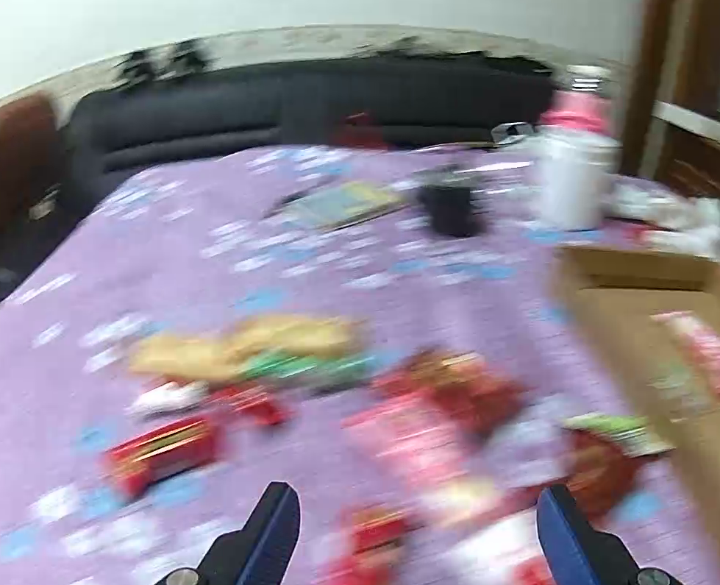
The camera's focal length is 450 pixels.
### Given point <643, 131> and point <630, 386>, return the one closer to the camera. Answer in a sentence.
Point <630, 386> is closer.

### Given point <366, 580> and point <360, 20>, return the one closer to the camera. Answer in a sentence.
Point <366, 580> is closer.

### How far off is point <170, 48> from whoever took this picture? Tell me briefly.
Close to 1.37 m.

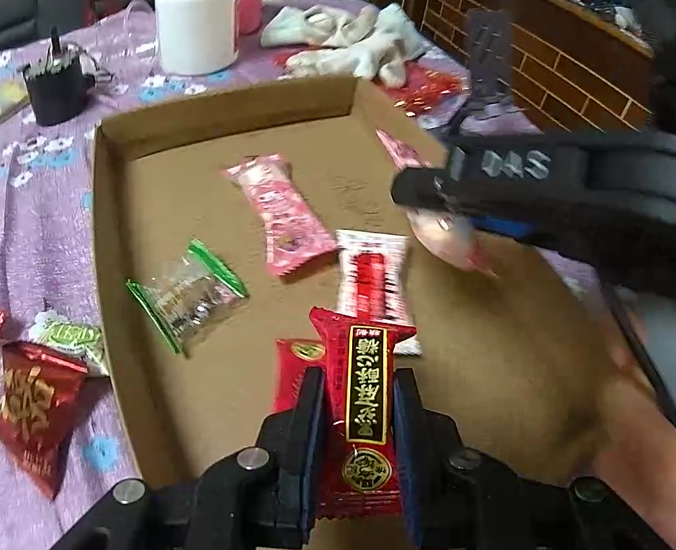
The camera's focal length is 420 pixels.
### Given point <306, 7> and point <288, 26>, return the one closer to the camera. Answer in a sentence.
Point <288, 26> is closer.

### Given point <57, 117> and point <85, 13>, return the one closer to the camera. Answer in a sentence.
Point <57, 117> is closer.

### How far off is point <29, 207> from whoever took this picture? Tell me briefly.
Close to 0.23 m.

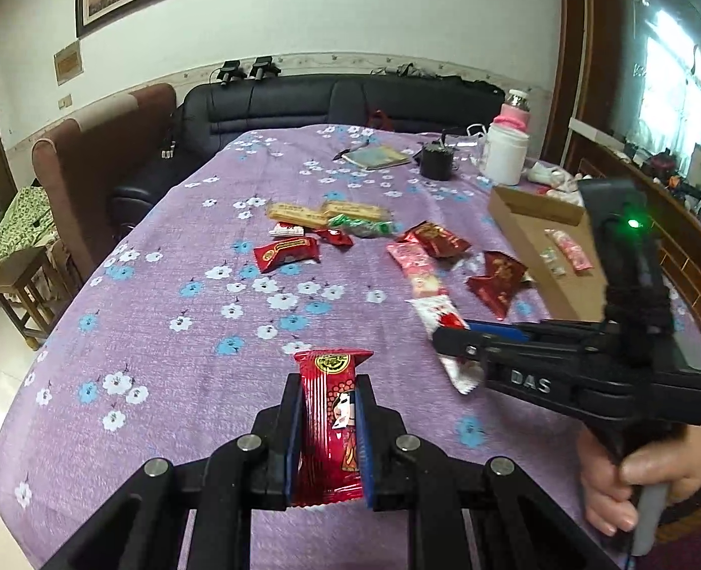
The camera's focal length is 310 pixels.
### Given point <473, 451> and point <237, 290>, return the one closer to the camera. Answer in a sentence.
Point <473, 451> is closer.

### Given point <98, 492> and point <199, 228>, return the one closer to the camera. Answer in a sentence.
Point <98, 492> is closer.

### How far off is point <342, 82> from whoever took this picture? Tell me briefly.
Close to 1.33 m.

